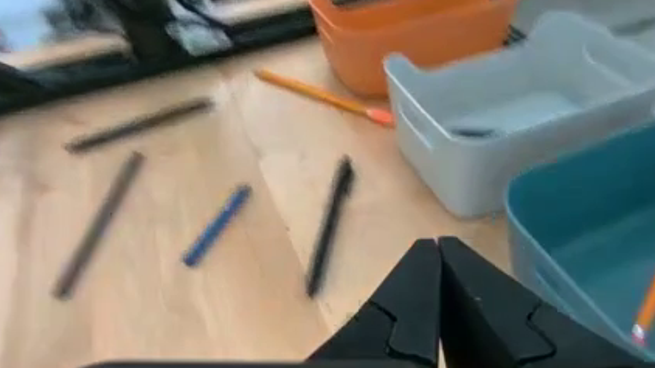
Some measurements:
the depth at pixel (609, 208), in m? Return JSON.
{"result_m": 0.33}
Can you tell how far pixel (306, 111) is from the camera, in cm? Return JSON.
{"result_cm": 51}
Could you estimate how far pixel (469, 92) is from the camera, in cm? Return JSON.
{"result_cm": 46}
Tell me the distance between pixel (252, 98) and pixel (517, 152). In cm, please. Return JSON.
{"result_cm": 30}
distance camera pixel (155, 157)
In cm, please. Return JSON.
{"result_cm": 49}
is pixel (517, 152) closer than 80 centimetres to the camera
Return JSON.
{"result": true}
